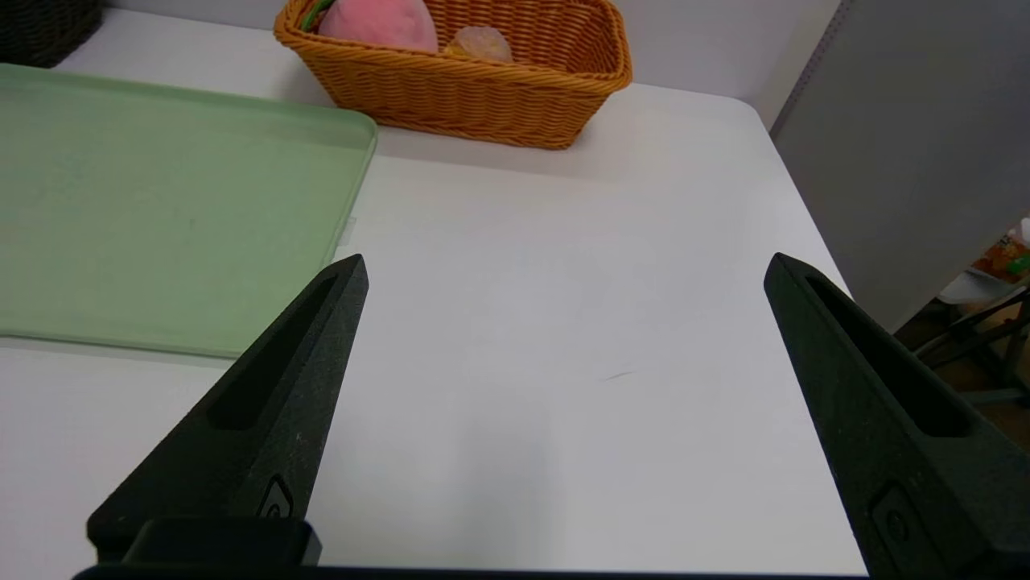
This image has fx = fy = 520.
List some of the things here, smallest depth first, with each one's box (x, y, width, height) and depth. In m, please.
- green tray: [0, 65, 377, 292]; 0.364 m
- orange wicker basket: [274, 0, 358, 149]; 0.555 m

